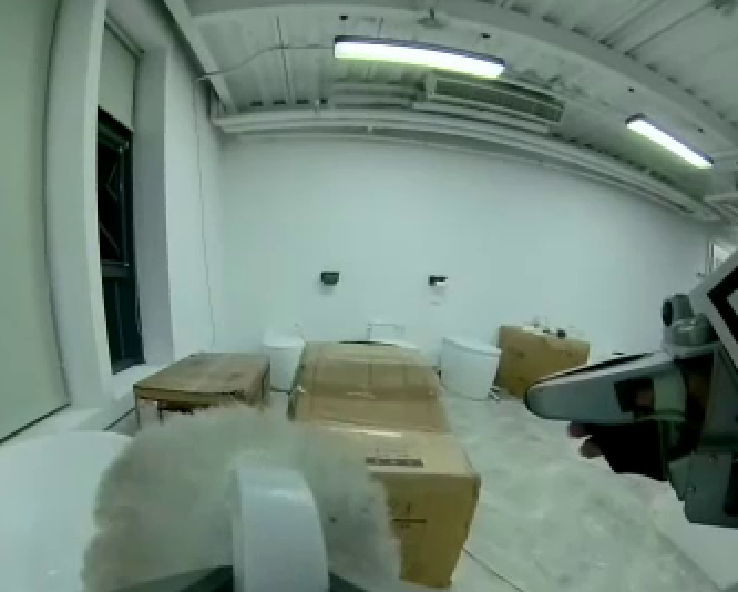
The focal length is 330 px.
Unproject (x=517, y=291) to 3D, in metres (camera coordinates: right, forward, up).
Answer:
(1.559, 3.642, 0.093)

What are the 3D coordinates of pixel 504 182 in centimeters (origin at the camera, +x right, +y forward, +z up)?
(140.5, 361.1, 118.9)

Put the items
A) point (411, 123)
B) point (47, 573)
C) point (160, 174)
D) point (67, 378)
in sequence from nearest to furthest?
point (47, 573), point (67, 378), point (160, 174), point (411, 123)

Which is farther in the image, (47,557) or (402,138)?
(402,138)

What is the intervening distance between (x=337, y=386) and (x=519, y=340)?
266.8 centimetres

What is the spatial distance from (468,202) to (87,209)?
10.757 feet

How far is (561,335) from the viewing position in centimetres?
312.2

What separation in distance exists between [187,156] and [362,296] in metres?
1.957

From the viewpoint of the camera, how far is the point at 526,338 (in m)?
3.235

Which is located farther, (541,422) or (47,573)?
(541,422)

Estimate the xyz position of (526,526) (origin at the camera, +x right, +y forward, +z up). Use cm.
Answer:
(73.6, 119.9, -90.3)

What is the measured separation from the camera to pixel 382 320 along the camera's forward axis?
129.71 inches

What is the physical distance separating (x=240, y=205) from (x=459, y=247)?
2154mm

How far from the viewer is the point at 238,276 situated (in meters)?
3.082

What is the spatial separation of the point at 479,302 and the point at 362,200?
1.534 meters

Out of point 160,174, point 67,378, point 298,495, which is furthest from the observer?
point 160,174

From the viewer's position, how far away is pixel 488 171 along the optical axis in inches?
140.93

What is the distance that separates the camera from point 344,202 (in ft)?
10.837

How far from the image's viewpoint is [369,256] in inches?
132.02

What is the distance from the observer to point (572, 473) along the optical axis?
1.728m

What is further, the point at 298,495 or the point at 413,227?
the point at 413,227

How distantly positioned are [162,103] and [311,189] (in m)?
1.636

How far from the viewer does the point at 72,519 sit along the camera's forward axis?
1.536 feet
